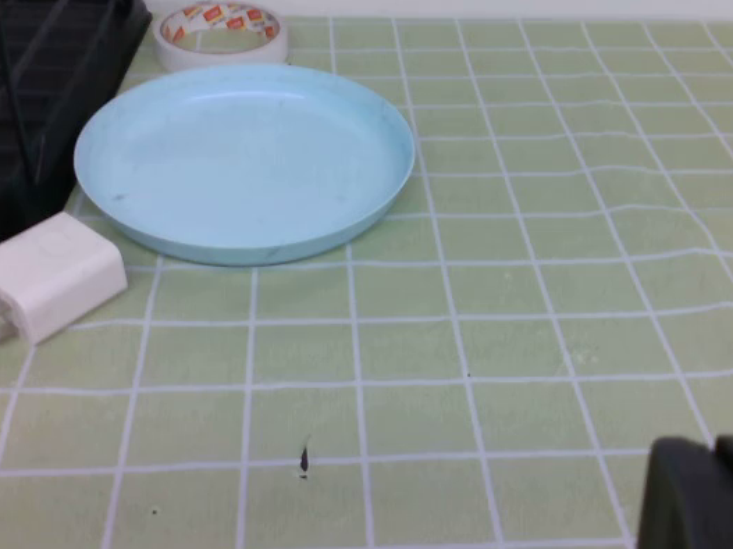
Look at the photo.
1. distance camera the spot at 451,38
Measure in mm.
632mm.
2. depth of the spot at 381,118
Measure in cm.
52.7cm.
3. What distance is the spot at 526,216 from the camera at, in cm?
47.2cm.
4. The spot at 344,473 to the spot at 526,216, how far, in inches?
7.8in.
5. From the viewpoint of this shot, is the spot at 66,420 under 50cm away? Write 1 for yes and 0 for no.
1
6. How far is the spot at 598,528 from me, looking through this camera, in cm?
32.8cm.
